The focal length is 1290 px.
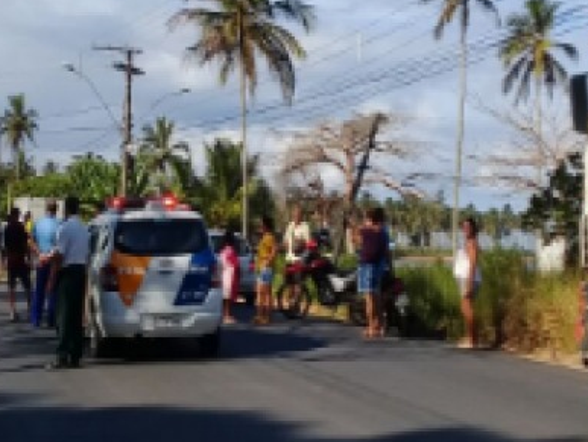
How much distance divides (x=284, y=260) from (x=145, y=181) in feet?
107

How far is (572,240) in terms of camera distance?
19.5 metres

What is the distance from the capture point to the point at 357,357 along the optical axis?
53.1 feet

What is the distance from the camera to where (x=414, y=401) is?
12.3m

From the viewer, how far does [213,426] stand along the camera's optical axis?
36.0ft

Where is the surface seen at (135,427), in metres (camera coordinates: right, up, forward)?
(-1.35, -1.76, 10.96)

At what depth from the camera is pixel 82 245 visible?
49.7ft

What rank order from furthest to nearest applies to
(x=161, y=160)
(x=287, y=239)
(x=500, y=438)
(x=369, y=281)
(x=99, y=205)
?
(x=161, y=160), (x=99, y=205), (x=287, y=239), (x=369, y=281), (x=500, y=438)

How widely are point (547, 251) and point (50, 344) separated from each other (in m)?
8.03

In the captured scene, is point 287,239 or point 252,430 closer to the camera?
point 252,430

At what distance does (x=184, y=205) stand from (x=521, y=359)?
194 inches

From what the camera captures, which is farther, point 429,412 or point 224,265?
point 224,265

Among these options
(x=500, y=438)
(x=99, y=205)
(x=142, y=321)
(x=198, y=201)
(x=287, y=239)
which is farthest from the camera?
(x=198, y=201)

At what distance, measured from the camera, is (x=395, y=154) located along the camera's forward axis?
163 ft

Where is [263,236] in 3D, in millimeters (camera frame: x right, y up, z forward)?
(-507, -254, 21589)

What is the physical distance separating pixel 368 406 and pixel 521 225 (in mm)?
8868

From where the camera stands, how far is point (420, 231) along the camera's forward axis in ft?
207

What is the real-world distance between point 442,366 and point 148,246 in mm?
3907

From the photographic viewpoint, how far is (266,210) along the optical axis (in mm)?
51020

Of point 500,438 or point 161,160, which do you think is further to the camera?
point 161,160

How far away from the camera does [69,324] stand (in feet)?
48.9

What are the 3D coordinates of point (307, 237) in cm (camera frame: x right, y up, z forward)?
(25, -30, 2342)

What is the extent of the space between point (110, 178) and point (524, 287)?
45.5 meters
